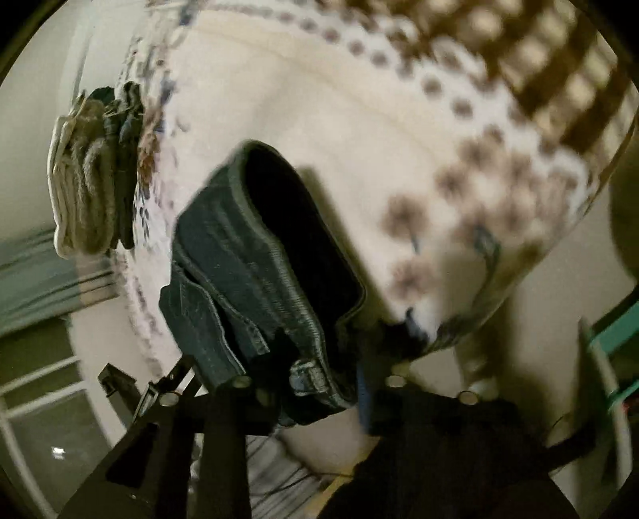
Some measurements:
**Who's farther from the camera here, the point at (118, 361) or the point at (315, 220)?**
the point at (118, 361)

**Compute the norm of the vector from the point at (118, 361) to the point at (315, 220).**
around 190.2 cm

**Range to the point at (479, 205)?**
around 8.9 cm

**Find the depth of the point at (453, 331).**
around 10.9 cm

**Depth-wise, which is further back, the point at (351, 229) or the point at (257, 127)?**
the point at (257, 127)

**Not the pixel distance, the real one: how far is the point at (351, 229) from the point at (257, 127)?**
around 11.0 cm

